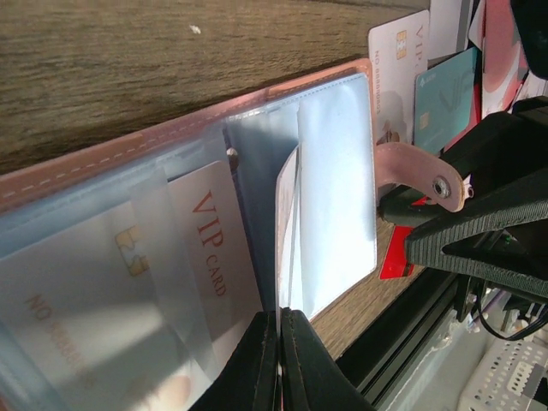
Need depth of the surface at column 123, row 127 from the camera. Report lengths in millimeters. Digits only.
78
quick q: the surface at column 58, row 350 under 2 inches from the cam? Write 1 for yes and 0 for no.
0
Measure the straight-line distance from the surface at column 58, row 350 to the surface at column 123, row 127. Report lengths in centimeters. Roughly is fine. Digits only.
5
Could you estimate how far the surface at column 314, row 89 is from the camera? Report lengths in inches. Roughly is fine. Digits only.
4
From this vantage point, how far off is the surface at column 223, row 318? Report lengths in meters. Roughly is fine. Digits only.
0.10
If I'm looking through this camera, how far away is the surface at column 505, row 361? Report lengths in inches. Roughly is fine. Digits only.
24
